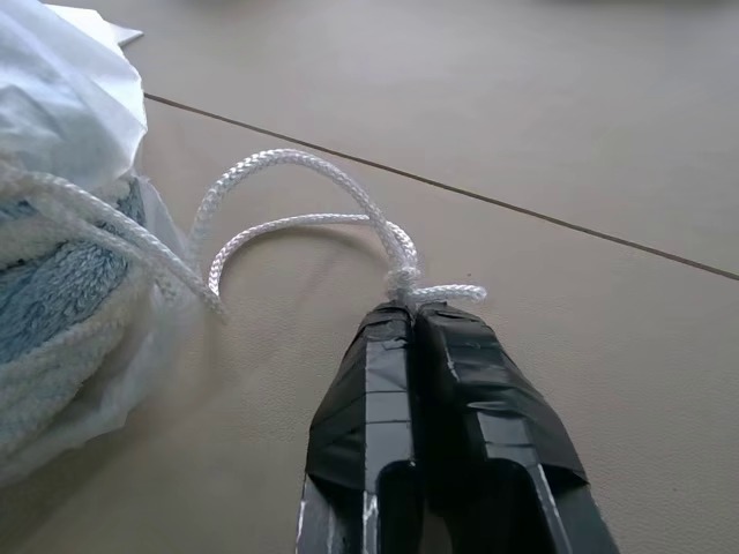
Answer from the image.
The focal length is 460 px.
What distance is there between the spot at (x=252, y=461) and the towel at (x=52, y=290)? 2.1 inches
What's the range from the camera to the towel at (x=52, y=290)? 3.6 inches
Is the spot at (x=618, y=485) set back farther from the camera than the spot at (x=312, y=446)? yes
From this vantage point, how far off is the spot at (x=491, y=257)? 4.6 inches
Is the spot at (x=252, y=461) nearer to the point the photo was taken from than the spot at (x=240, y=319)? yes
